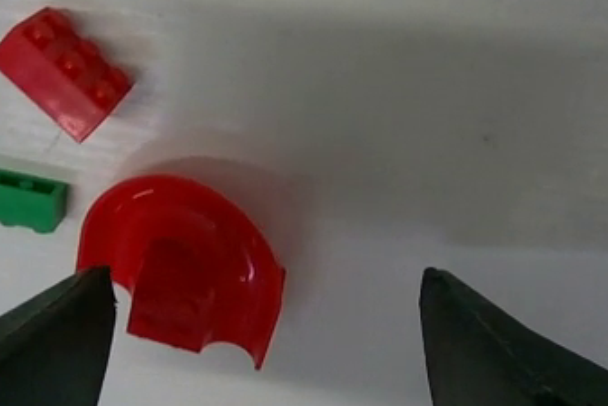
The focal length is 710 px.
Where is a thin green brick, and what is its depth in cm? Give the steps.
Location: (9, 197)
Edge pixels: (2, 224), (14, 171)
Span in the image = √((14 - 2)² + (224 - 171)²) = 54 px
Actual span ≈ 1.2 cm
Distance from the camera = focal length × actual span / span in the image = 710 × 1.2 / 54 = 15.8 cm
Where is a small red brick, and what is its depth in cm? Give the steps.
Location: (62, 71)
Edge pixels: (15, 25), (107, 114)
Span in the image = √((107 - 15)² + (114 - 25)²) = 128 px
Actual span ≈ 2.3 cm
Distance from the camera = focal length × actual span / span in the image = 710 × 2.3 / 128 = 12.8 cm
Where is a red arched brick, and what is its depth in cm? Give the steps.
Location: (183, 269)
Edge pixels: (79, 233), (282, 291)
Span in the image = √((282 - 79)² + (291 - 233)²) = 211 px
Actual span ≈ 4.8 cm
Distance from the camera = focal length × actual span / span in the image = 710 × 4.8 / 211 = 16.2 cm
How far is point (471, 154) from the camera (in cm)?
14.9
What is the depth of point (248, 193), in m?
0.159
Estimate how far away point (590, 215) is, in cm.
15.3
